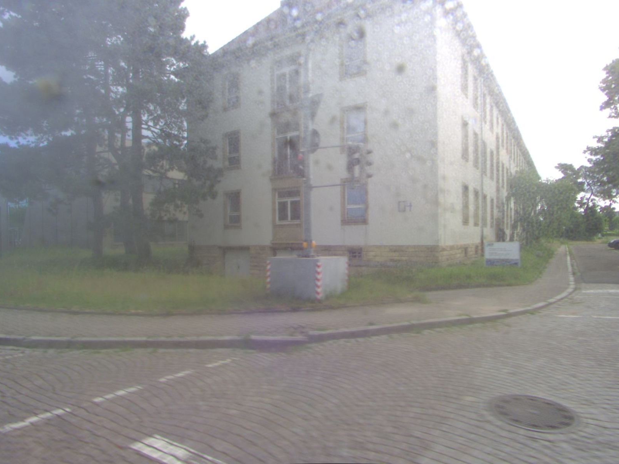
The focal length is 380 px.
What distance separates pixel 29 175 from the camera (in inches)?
734

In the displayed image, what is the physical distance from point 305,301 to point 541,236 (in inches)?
1159

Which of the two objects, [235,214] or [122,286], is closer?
[122,286]

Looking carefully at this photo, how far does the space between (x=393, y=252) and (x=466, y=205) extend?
6.70m

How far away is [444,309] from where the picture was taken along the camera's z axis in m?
7.86

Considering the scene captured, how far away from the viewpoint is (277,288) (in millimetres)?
8709

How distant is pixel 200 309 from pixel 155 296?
5.48ft

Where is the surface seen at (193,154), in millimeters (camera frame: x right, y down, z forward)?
(-5453, -3501, 18415)

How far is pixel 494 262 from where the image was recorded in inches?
589

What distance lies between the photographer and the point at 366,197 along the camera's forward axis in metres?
18.3

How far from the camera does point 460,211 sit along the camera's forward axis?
1959 cm

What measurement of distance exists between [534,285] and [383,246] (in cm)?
711

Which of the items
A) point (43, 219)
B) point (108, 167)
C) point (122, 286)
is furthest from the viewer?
point (43, 219)

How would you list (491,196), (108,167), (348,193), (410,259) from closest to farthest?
1. (410,259)
2. (108,167)
3. (348,193)
4. (491,196)

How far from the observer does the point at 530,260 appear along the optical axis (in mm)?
17950

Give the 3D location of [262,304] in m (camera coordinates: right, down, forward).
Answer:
(-0.99, 1.48, 8.09)

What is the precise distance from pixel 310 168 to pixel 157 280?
5.25 metres

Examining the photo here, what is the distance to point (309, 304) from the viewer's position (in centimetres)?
803

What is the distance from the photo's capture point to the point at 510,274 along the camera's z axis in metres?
12.4

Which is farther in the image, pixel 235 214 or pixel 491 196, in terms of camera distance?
pixel 491 196

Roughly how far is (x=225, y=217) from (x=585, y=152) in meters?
22.0

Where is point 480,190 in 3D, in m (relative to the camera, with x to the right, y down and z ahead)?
(11.08, -2.61, 23.99)

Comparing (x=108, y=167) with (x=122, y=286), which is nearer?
(x=122, y=286)
